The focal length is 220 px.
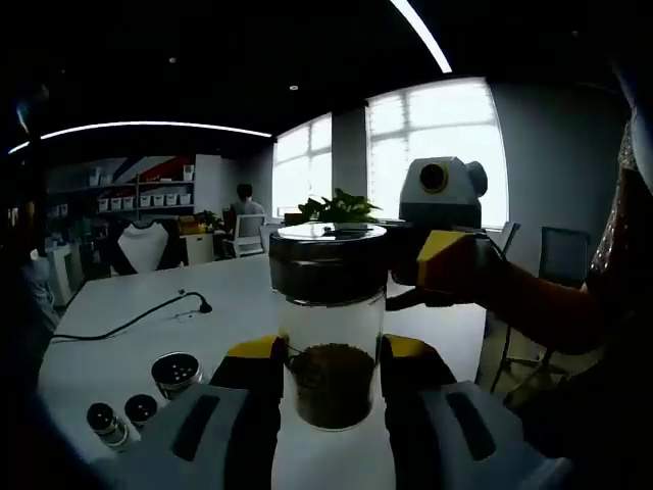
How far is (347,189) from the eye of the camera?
2.95m

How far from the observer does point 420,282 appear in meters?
0.08

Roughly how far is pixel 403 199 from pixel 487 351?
1.67m

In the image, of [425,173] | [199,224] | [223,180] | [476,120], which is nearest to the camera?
[425,173]

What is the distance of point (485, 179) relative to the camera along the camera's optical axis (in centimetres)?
16.0

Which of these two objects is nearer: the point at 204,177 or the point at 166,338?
the point at 166,338

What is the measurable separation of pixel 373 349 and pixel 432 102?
2.84 meters

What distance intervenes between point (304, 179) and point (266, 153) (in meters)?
1.48

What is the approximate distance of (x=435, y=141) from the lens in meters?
2.08

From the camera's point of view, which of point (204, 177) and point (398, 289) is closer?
point (398, 289)

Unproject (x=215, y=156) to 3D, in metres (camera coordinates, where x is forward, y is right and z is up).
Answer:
(4.417, -2.895, 2.137)

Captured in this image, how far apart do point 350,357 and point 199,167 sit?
5495mm

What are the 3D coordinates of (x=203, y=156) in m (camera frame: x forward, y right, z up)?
(4.198, -3.133, 2.094)

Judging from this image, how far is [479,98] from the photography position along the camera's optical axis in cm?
158.5

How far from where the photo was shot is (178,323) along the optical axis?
0.40 meters

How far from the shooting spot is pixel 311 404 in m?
0.09

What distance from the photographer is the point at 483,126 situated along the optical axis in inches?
65.10

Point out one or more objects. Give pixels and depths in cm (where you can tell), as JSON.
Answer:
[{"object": "seasoning bottle", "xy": [328, 316], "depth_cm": 8.0}, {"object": "white table", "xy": [133, 347]}]
